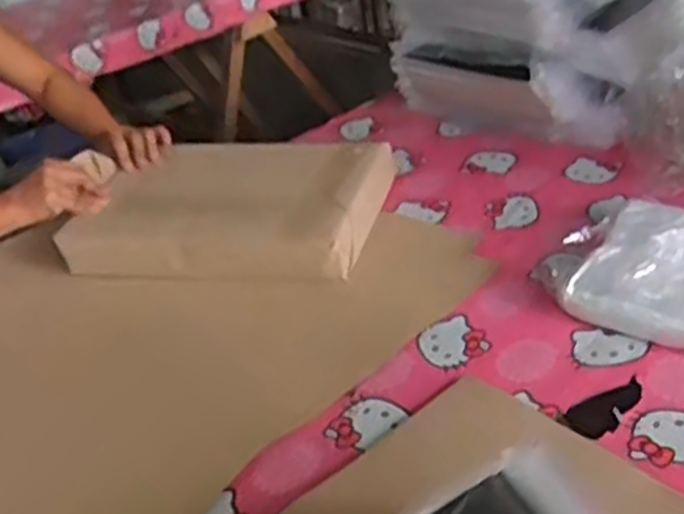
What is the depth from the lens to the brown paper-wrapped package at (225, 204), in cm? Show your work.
Edge pixels: (66, 221), (377, 219)
True size parallel to the image plane ≈ 41.4 cm
Apparent size = √((377 - 66)² + (221 - 219)²) = 311 px
Focal length ≈ 850 px
Depth = focal length × true size / apparent size = 850 × 41.4 / 311 = 113.2 cm
